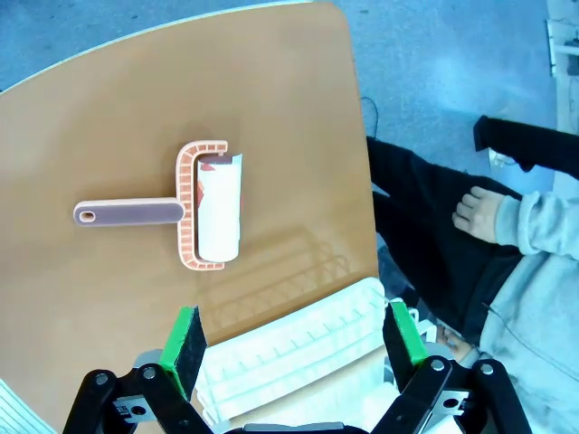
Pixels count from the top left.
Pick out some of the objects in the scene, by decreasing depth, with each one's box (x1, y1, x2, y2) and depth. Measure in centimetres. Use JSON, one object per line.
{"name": "white ribbed plastic object", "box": [196, 278, 386, 425], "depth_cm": 38.3}
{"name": "lint roller", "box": [73, 140, 242, 270], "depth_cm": 30.4}

